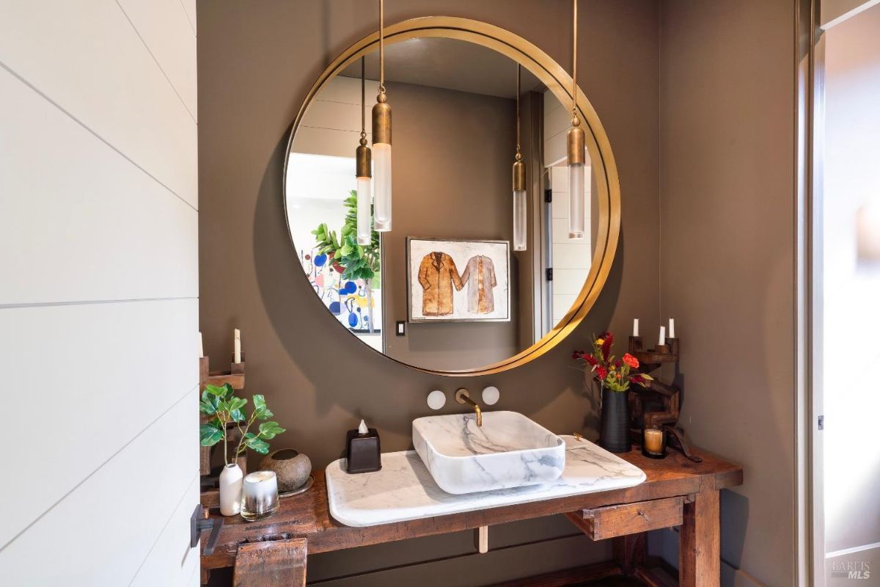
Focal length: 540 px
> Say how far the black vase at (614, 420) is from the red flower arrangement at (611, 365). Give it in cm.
~16 cm
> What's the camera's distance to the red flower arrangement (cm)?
~160 cm
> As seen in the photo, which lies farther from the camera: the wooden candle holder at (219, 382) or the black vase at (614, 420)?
The black vase
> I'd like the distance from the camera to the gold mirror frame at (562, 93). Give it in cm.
~166 cm
